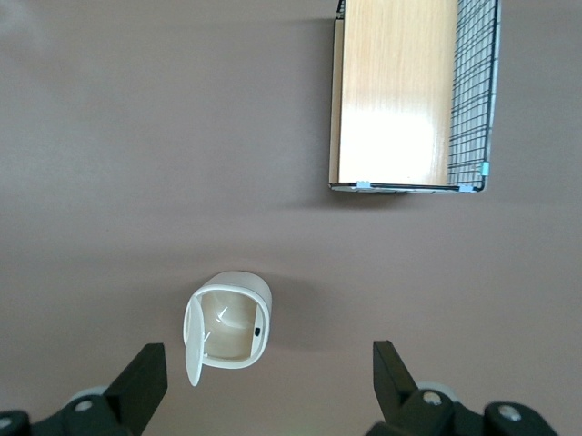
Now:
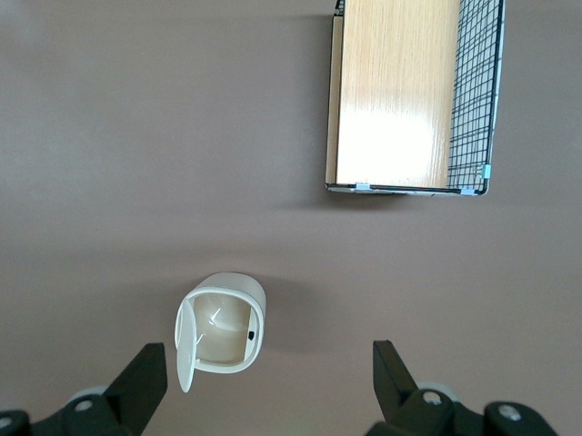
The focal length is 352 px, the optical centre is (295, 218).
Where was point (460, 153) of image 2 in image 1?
[459, 152]
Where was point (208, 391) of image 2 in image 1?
[216, 386]
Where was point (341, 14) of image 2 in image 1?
[342, 18]
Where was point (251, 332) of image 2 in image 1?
[257, 329]
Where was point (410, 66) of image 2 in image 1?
[410, 67]
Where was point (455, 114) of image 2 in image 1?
[454, 114]
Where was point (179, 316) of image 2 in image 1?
[187, 313]
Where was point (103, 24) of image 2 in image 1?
[112, 31]
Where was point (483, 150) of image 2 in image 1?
[481, 148]
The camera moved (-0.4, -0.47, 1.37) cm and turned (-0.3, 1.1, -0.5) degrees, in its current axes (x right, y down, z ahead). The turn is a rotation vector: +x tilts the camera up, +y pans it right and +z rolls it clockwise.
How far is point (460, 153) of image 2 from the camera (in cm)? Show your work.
Match in image 1: (459, 152)
Lens distortion: small
Corrected for the turn = (459, 152) rotated by (0.3, -1.1, 0.5) degrees = (452, 152)
Disparity in x = 452 − 460 = -8 px, too small to triangulate
Depth by eye ≈ 45.9 cm
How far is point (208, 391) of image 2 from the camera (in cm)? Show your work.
Match in image 1: (216, 386)
Lens distortion: small
Corrected for the turn = (216, 386) rotated by (0.3, -1.1, 0.5) degrees = (208, 384)
Disparity in y = 384 − 391 = -7 px, too small to triangulate
Depth by eye ≈ 67.8 cm
